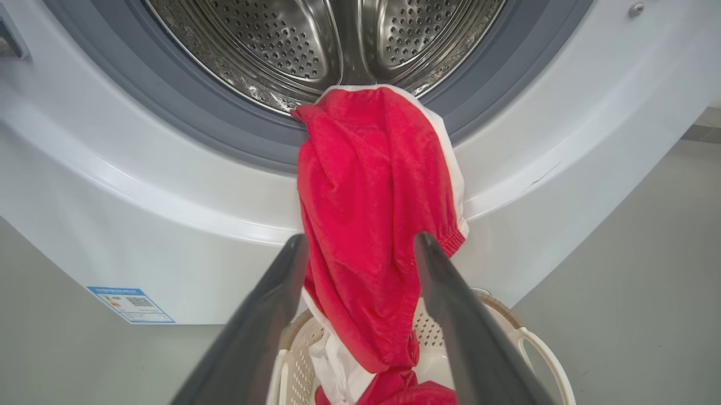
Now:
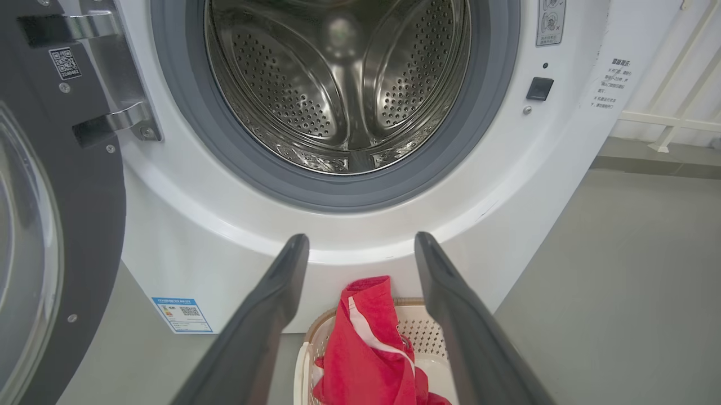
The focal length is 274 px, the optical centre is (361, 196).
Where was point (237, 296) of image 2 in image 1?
[195, 285]
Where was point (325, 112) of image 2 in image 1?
[313, 46]
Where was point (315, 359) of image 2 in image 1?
[295, 368]
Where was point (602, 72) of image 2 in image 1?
out of view
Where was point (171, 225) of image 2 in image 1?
[74, 195]
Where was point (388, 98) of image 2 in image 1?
[395, 25]
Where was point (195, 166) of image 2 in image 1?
[87, 103]
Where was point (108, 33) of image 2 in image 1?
out of view
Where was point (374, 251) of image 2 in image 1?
hidden
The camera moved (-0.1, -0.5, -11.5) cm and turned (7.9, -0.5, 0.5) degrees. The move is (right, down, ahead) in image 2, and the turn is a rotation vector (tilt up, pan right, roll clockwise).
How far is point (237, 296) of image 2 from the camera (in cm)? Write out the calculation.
In image 1: (195, 285)
Lens distortion: small
Without the rotation = (195, 285) rotated by (-7.9, 0.5, -0.5) degrees = (190, 330)
Shift in x = 190 - 237 = -47 px
Pixels from centre = 190 - 361 = -171 px
Depth = (focal length * move right - pixels from centre * move ahead) / shift = (274 * (-0.1) - (-171) * (-11.5)) / (-47) = (-27.4 - 1966.5) / (-47) = -1993.9 / (-47) = 42.4 cm
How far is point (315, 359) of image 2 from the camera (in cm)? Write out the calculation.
In image 1: (295, 368)
Lens distortion: small
Without the rotation = (295, 368) rotated by (-7.9, 0.5, -0.5) degrees = (293, 426)
Shift in y = 426 - 359 = 67 px
Pixels from centre = 426 - 196 = 230 px
Depth = (focal length * move down - pixels from centre * move ahead) / shift = (274 * (-0.5) - 230 * (-11.5)) / 67 = (-137 - (-2645)) / 67 = 2508 / 67 = 37.4 cm
